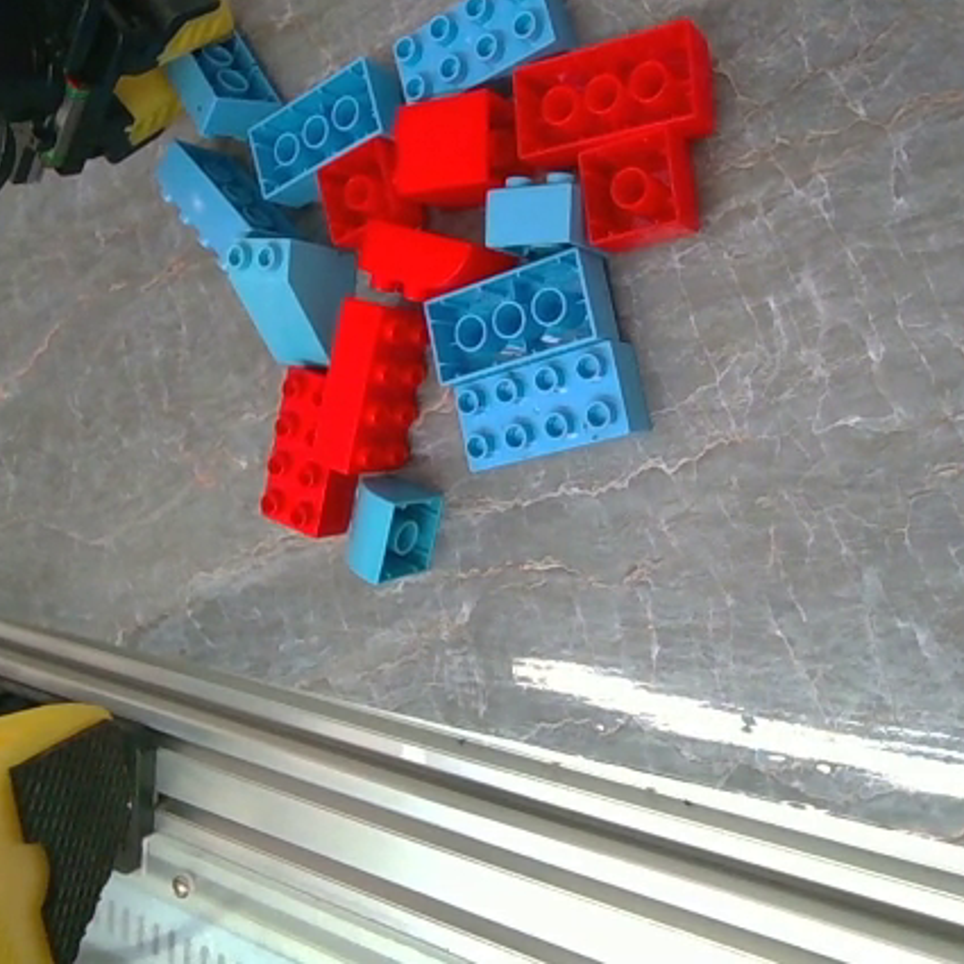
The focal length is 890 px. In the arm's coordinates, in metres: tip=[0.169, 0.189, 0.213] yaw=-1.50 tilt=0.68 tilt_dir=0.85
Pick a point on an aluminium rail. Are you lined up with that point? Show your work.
Aluminium rail: at (506, 785)
Going straight down, the gripper lands at: (888, 534)
Error right in the image: about -0.138 m
Error up in the image: about -0.103 m
Image right, in the arm's axes = (cos(yaw), sin(yaw)) = (cos(-1.50), sin(-1.50)) = (0.071, -0.997)
Image up, in the arm's axes = (-sin(yaw), cos(yaw)) = (0.997, 0.071)
Move = error right * image right + error up * image up = -0.138 * (0.071, -0.997) + (-0.103) * (0.997, 0.071) = (-0.112, 0.130) m
New position = tip + move = (0.169, 0.189) + (-0.112, 0.130) = (0.057, 0.319) m
Length of the move = sqrt((-0.112)^2 + 0.130^2) = 0.172 m
Lined up (within 0.02 m)? 0.172 >= 0.02, so no
